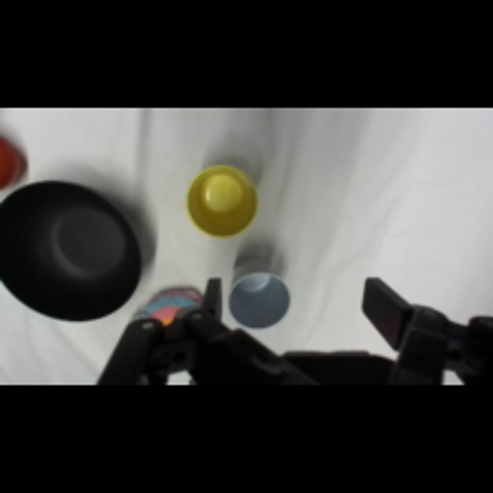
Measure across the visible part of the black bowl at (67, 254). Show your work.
Physical span ~ 16.7 cm
Edges: (70, 185), (70, 320)
Apparent span = 320 - 185 = 135 px
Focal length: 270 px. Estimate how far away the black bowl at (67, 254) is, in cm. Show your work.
Distance = focal length * physical span / apparent span = 270 * 16.7 / 135 = 33.4 cm
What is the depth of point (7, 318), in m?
0.394
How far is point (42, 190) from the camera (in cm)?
30.3
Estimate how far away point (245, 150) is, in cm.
35.1
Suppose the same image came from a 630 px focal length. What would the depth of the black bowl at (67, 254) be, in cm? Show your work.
Distance = focal length * physical span / apparent span = 630 * 16.7 / 135 = 77.9 cm
